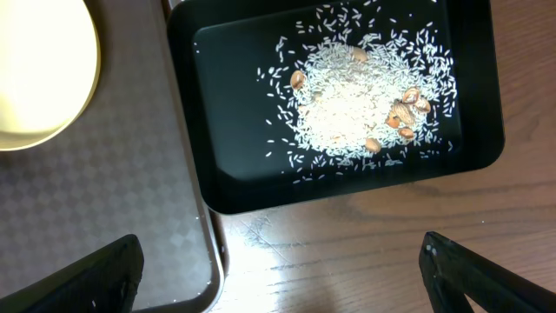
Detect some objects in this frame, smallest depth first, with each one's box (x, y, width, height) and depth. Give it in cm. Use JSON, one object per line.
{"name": "brown nut", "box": [353, 47, 15, 15], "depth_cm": 27.3}
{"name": "black rectangular tray", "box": [168, 0, 337, 214], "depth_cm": 27.3}
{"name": "brown nut", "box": [290, 70, 16, 20], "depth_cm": 27.6}
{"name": "brown nut", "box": [402, 87, 18, 17], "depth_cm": 27.7}
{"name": "brown nut", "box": [392, 103, 23, 23], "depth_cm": 27.8}
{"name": "brown nut", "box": [414, 97, 17, 17], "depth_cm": 27.8}
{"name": "brown nut", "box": [386, 116, 14, 13], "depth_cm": 27.9}
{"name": "brown nut", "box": [399, 128, 15, 12], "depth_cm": 28.1}
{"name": "brown nut", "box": [365, 138, 16, 15], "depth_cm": 28.1}
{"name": "gray baking tray", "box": [0, 0, 223, 311], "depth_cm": 28.6}

